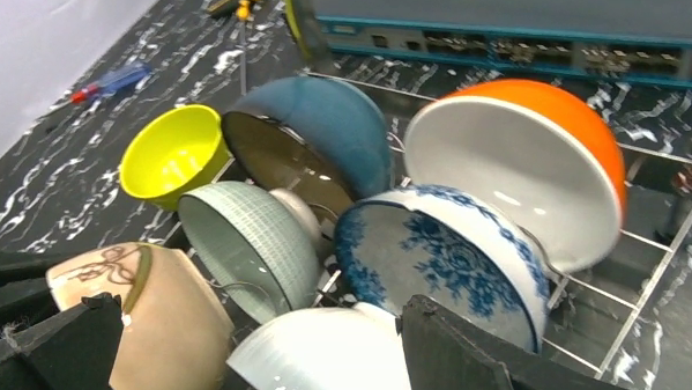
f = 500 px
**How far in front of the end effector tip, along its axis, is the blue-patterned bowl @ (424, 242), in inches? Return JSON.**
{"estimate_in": 4.2}

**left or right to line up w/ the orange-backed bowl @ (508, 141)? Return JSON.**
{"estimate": "right"}

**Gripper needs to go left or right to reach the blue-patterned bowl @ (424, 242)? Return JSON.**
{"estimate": "right"}

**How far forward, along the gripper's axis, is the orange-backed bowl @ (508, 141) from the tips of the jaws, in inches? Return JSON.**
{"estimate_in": 4.8}

